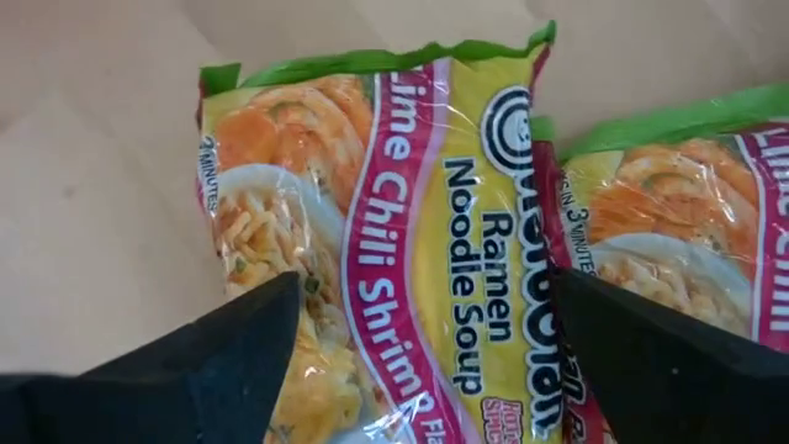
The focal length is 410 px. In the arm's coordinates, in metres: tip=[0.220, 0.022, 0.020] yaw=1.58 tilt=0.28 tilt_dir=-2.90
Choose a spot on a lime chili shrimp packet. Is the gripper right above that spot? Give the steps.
Lime chili shrimp packet: pixel (371, 234)
Going straight down, the gripper lands at: (434, 289)
Gap right in the image ≈ -0.016 m
Gap up in the image ≈ 0.016 m
Image right, in the arm's axes = (cos(yaw), sin(yaw)) = (cos(1.58), sin(1.58)) = (-0.009, 1.000)
Image up, in the arm's axes = (-sin(yaw), cos(yaw)) = (-1.000, -0.009)
Move = gap right × image right + gap up × image up = -0.016 × (-0.009, 1.000) + 0.016 × (-1.000, -0.009) = (-0.016, -0.016) m
Goal = tip + move = (0.220, 0.022) + (-0.016, -0.016) = (0.204, 0.006) m
Distance to move = √((-0.016)² + (-0.016)²) = 0.023 m
Lined up (within 0.02 m)? 0.023 ≥ 0.02, so no
